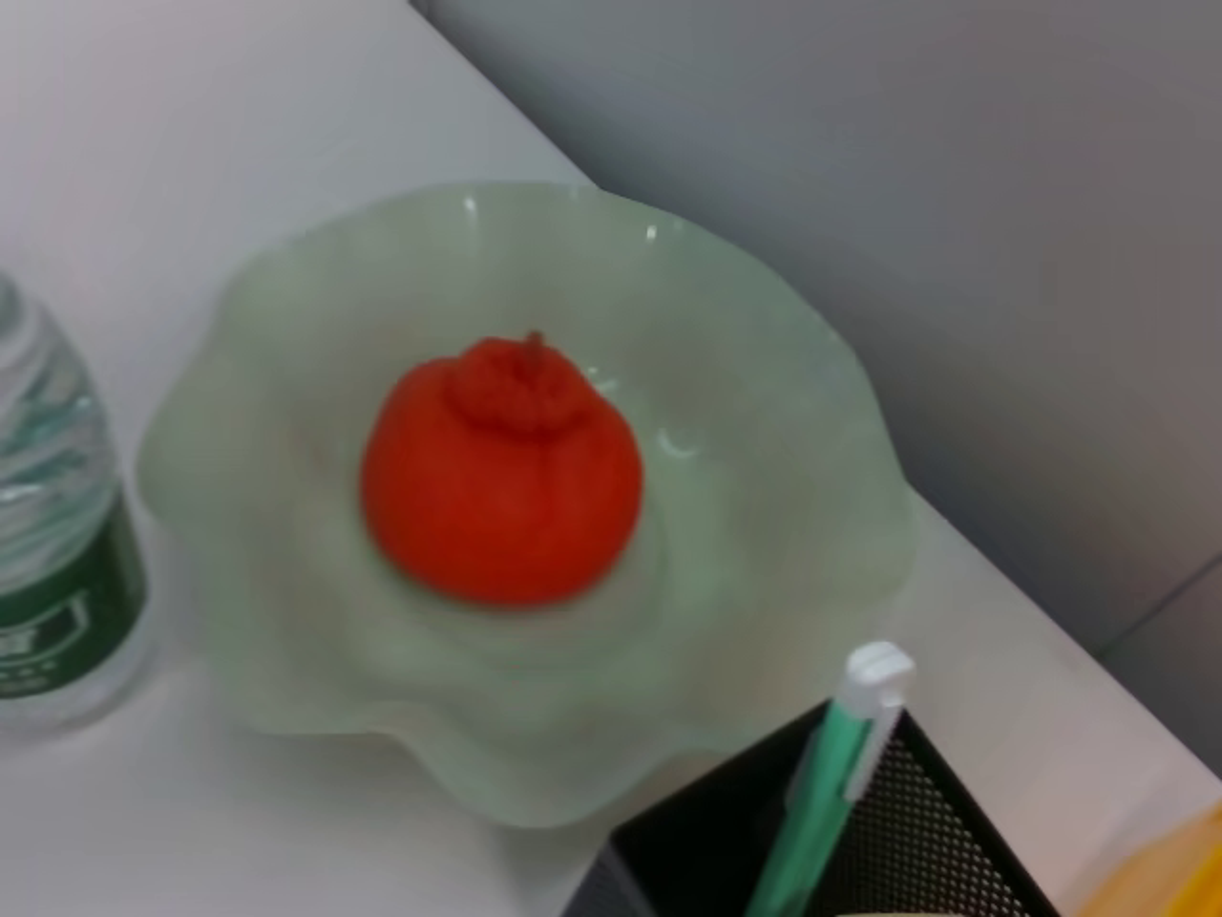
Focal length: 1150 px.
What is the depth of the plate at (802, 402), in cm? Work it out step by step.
Real span ~ 21.6 cm
Edges: (202, 628), (862, 366)
Span in the image = sqrt((862 - 202)**2 + (628 - 366)**2) = 710 px
Distance from the camera = focal length * real span / span in the image = 1150 * 21.6 / 710 = 35.0 cm
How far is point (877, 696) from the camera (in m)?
0.233
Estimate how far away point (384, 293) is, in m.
0.375
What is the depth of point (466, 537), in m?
0.332
